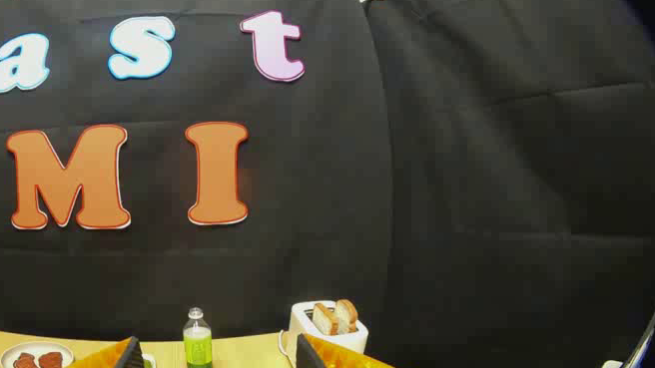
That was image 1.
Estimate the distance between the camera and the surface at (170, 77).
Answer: 72.6cm
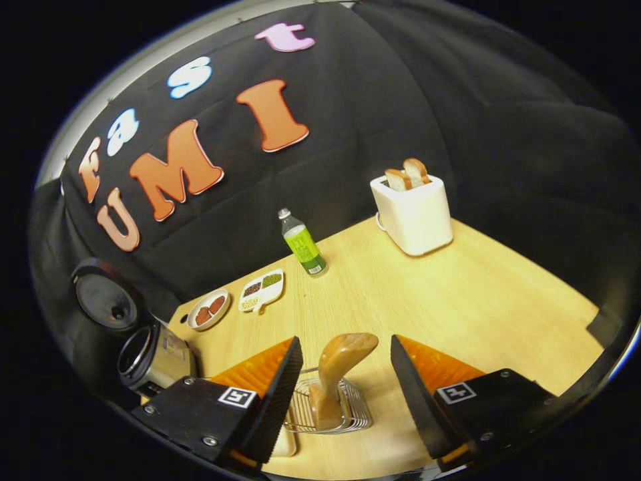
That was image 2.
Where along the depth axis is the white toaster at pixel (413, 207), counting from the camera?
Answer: 34.3cm
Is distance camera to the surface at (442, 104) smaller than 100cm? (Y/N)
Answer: Y
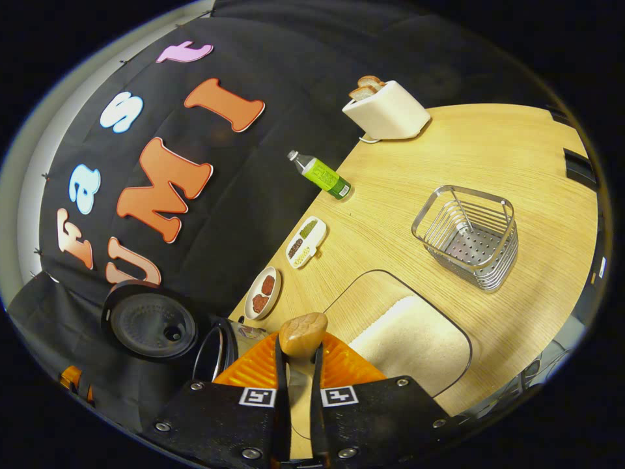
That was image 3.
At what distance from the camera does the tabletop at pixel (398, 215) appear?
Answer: 35.5cm
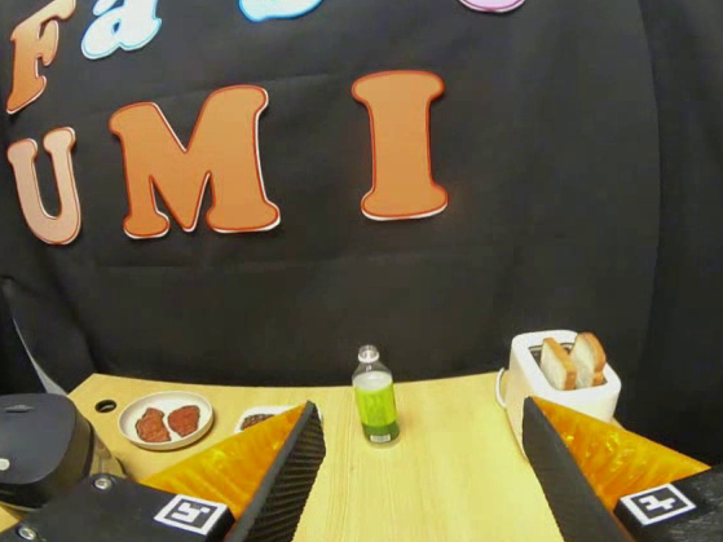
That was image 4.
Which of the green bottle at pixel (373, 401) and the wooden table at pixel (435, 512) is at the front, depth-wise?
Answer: the wooden table
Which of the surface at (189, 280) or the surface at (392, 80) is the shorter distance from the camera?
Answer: the surface at (392, 80)
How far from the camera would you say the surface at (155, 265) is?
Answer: 80.1cm
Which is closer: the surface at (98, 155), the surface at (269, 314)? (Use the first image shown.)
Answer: the surface at (98, 155)
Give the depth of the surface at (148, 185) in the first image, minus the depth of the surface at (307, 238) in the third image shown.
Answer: 10.6cm
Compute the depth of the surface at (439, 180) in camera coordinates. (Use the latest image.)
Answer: 71.1cm
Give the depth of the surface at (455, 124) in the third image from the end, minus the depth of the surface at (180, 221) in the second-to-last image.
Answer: -14.3cm
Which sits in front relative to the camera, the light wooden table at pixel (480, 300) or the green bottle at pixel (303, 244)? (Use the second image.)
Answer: the light wooden table
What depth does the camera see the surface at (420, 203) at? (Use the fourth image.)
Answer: 72.6cm
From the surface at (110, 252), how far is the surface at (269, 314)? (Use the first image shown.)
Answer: 49.1cm
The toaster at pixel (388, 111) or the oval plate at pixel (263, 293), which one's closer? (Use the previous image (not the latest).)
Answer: the toaster
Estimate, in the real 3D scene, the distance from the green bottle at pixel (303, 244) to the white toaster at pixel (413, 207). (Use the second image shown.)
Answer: 25.9cm
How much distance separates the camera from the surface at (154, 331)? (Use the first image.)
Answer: 69.7cm
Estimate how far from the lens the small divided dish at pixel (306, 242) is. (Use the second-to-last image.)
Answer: 58.7cm
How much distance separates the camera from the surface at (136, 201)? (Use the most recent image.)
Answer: 75.6cm
